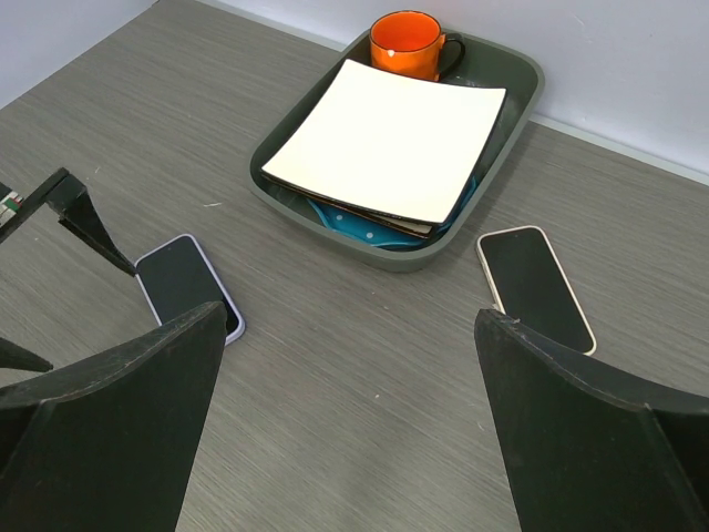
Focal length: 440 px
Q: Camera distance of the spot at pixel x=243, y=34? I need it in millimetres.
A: 714 mm
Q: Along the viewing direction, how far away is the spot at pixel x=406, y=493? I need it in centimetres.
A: 36.2 cm
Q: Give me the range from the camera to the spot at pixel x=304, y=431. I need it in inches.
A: 15.5 in
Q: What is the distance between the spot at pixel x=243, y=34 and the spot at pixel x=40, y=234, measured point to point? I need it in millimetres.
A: 439 mm
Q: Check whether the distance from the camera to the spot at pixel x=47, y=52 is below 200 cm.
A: Yes
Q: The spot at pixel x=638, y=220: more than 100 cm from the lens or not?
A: No
